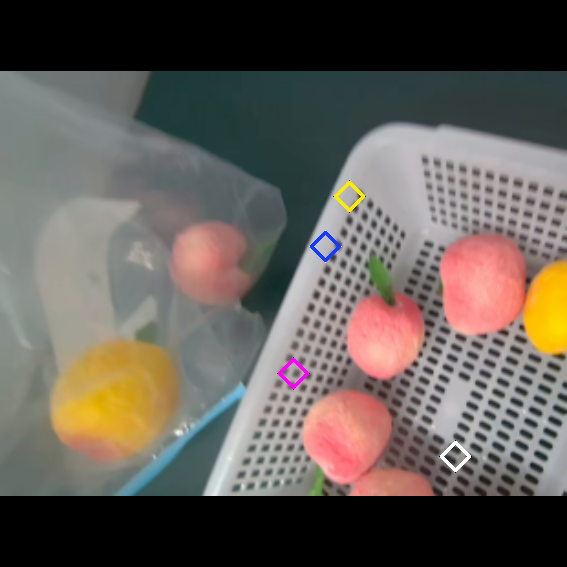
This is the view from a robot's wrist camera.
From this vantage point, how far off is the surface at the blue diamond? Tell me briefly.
290 mm from the camera.
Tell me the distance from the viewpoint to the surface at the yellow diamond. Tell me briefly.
Looks like 290 mm.
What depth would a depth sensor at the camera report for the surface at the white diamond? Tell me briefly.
It's 284 mm away.
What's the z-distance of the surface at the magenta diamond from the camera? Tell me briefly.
It's roughly 312 mm from the lens.
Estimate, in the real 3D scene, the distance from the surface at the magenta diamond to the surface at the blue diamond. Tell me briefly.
approx 102 mm
